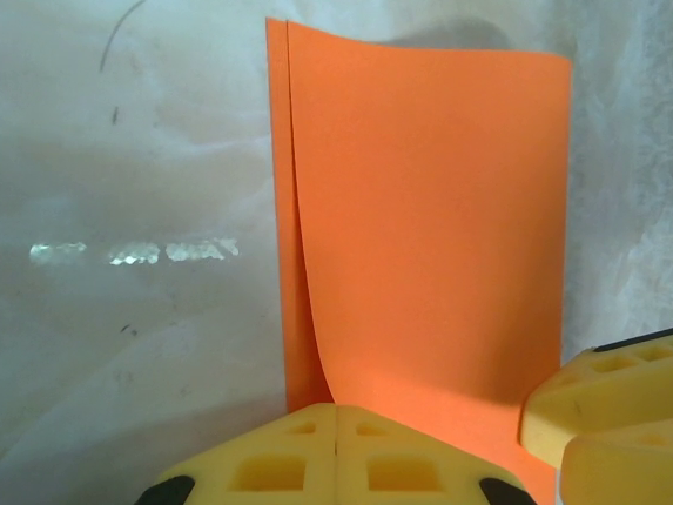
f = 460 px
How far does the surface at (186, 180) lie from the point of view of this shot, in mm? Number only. 75
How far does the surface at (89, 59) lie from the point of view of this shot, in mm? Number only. 64
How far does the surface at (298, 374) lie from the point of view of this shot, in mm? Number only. 93
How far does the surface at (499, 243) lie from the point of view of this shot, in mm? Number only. 137
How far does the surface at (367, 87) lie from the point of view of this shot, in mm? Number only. 101
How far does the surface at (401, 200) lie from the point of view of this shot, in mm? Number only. 110
